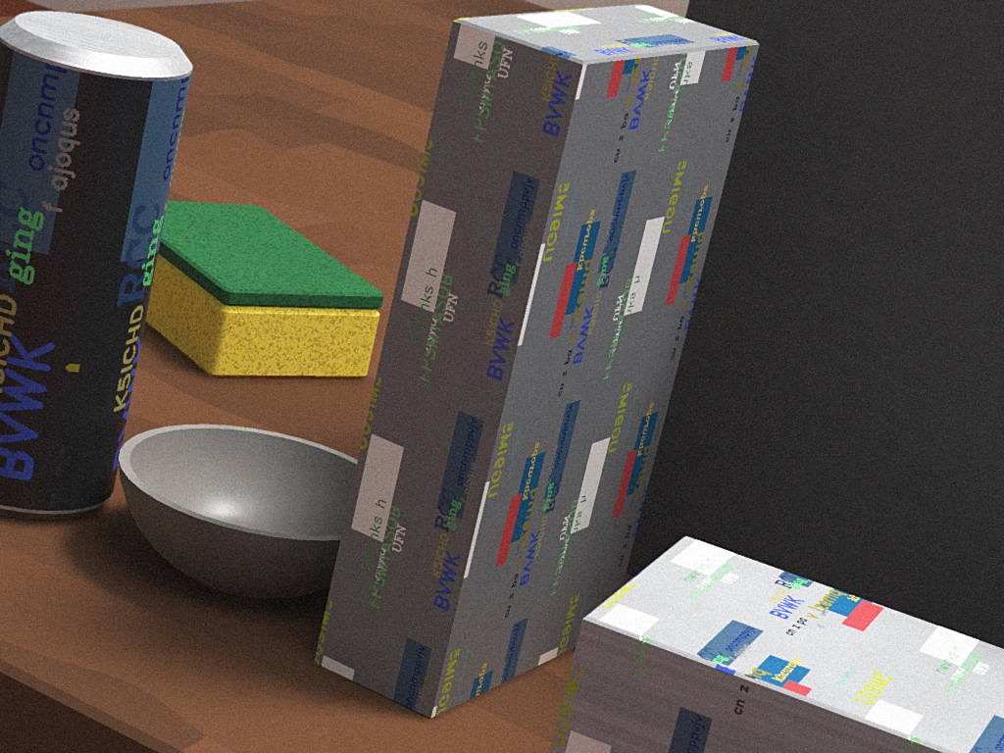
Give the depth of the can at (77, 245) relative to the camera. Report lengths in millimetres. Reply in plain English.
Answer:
713 millimeters, roughly.
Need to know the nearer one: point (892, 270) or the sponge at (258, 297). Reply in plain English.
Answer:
Closer: point (892, 270)
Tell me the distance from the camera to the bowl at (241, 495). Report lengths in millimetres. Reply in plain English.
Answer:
Around 764 millimeters.
